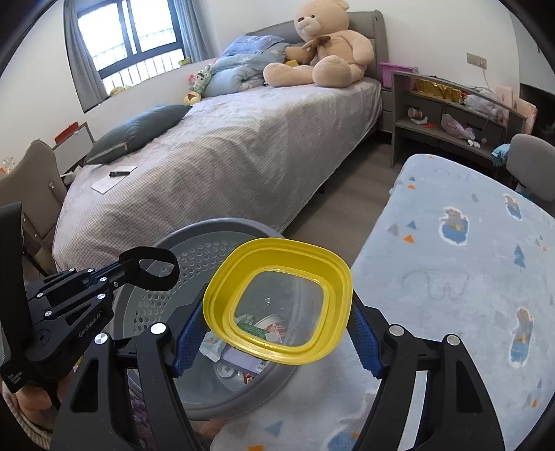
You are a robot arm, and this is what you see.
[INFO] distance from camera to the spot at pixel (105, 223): 34.3 cm
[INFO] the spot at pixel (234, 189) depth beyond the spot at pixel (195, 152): 10.5 cm
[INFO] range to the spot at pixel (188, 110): 80.3 cm
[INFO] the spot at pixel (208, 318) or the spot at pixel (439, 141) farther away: the spot at pixel (439, 141)
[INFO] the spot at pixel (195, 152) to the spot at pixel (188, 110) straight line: 54.4 cm
